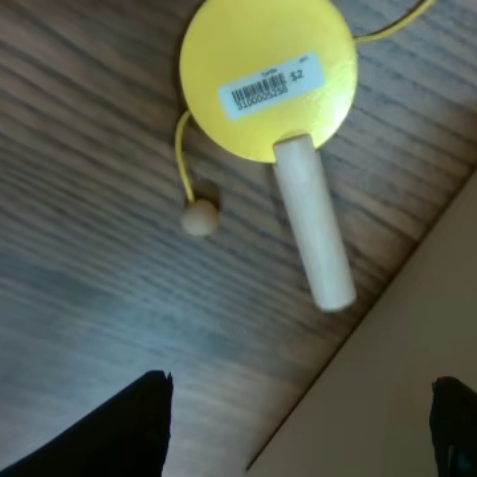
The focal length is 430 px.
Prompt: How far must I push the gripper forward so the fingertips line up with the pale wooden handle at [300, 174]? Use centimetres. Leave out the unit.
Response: 5.6

